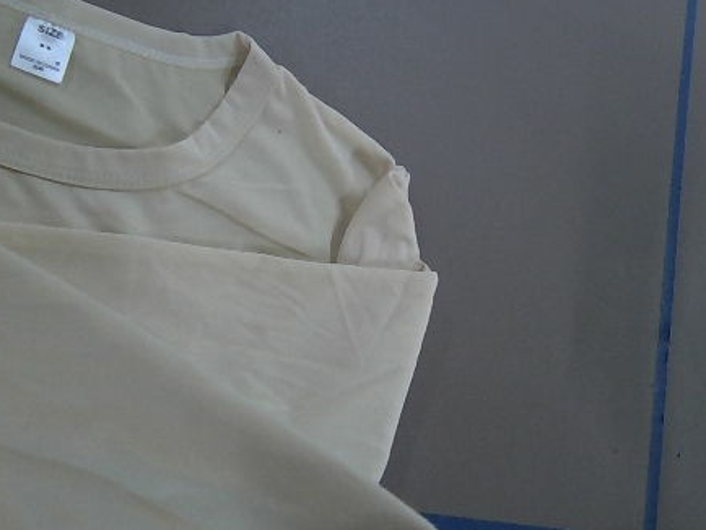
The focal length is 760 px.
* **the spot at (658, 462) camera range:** 46.6 centimeters
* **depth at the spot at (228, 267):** 35.0 centimeters
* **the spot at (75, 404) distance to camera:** 25.4 centimeters
